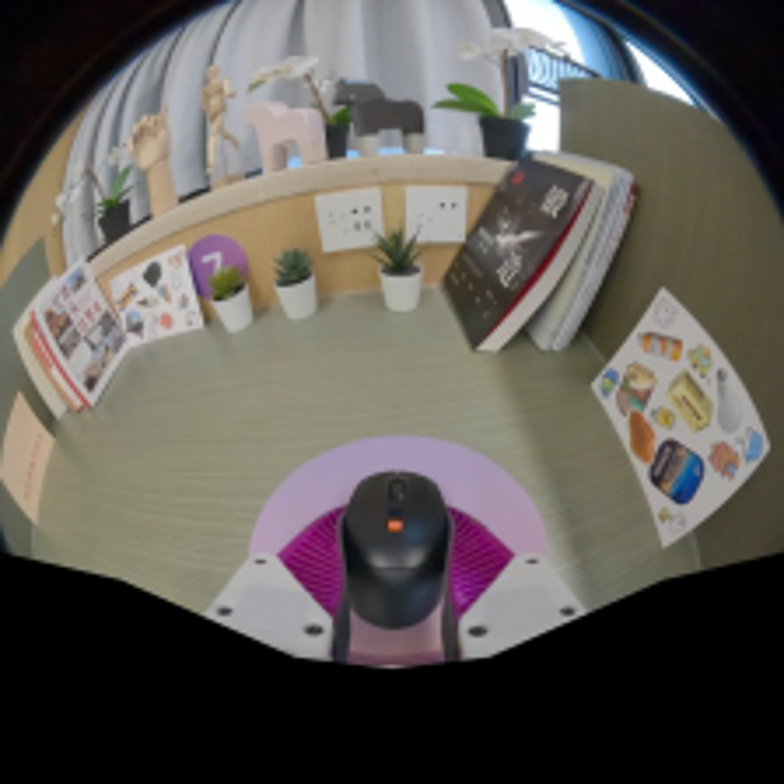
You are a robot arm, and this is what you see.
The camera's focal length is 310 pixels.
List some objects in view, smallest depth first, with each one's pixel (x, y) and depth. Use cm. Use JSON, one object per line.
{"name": "purple round mat", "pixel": [313, 558], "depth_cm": 10.0}
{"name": "purple round mat", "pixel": [474, 484], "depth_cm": 23.5}
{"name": "black hardcover book", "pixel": [519, 250], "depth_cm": 29.7}
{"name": "small potted succulent", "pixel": [400, 278], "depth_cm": 37.9}
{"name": "purple round mat", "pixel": [208, 257], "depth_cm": 37.9}
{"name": "small potted succulent", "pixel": [229, 292], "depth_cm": 38.9}
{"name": "sticker sheet", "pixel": [152, 299], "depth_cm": 39.1}
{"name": "small potted succulent", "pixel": [295, 281], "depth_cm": 39.7}

